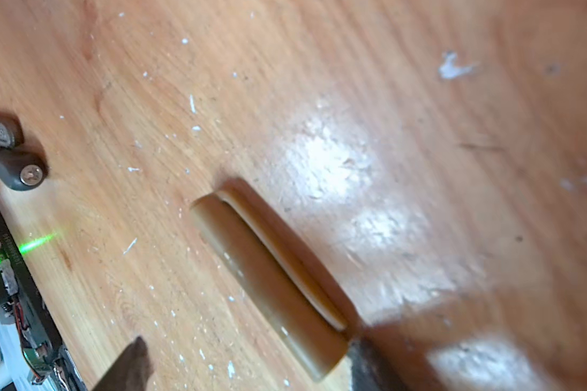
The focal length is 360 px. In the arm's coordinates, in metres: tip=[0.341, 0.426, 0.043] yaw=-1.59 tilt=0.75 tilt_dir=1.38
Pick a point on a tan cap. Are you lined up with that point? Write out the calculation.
Tan cap: pixel (264, 278)
Spot straight below the gripper: (270, 335)
Error right in the picture ≈ -0.003 m
Error up in the picture ≈ 0.015 m
Picture right, in the arm's axes = (cos(yaw), sin(yaw)) = (cos(-1.59), sin(-1.59)) = (-0.019, -1.000)
Picture up, in the arm's axes = (-sin(yaw), cos(yaw)) = (1.000, -0.019)
Move = error right × picture right + error up × picture up = -0.003 × (-0.019, -1.000) + 0.015 × (1.000, -0.019) = (0.015, 0.003) m
Target = tip + move = (0.341, 0.426) + (0.015, 0.003) = (0.356, 0.429) m
Length of the move = √(0.015² + 0.003²) = 0.015 m
Lined up (within 0.02 m)? 0.015 < 0.02, so yes
